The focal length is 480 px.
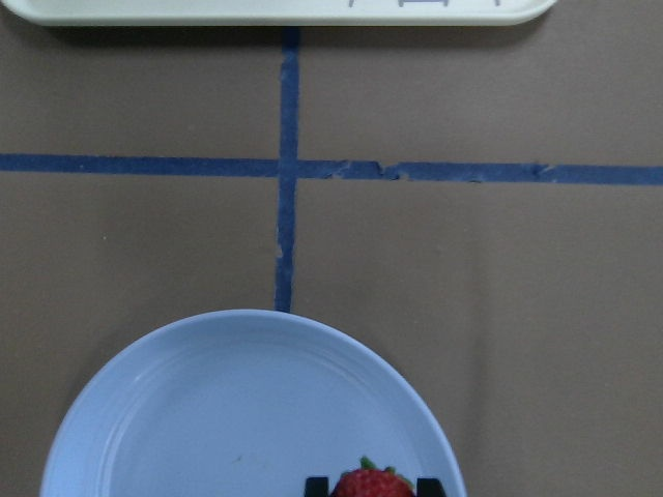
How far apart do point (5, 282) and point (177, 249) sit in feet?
0.322

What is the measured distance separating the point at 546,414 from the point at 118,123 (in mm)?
269

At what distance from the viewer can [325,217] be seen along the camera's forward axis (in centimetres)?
25.0

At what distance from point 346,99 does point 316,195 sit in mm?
53

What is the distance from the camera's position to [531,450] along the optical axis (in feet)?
0.778

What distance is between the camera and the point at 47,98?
0.866ft

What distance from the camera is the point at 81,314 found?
10.12 inches

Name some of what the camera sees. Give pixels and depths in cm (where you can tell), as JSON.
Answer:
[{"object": "plate", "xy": [248, 414], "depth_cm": 24.6}, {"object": "strawberry", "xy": [372, 484]}]

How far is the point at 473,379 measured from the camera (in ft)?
0.790

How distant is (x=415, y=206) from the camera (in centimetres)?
24.7

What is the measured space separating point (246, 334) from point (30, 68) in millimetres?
193

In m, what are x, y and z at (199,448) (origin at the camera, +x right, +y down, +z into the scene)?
(-0.069, 0.104, 0.247)

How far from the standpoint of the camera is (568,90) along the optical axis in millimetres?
245

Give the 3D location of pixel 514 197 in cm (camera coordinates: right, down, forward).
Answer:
(9.2, -2.5, 24.4)

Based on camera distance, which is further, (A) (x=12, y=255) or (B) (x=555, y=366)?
(A) (x=12, y=255)

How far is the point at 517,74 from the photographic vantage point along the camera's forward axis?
0.247 m
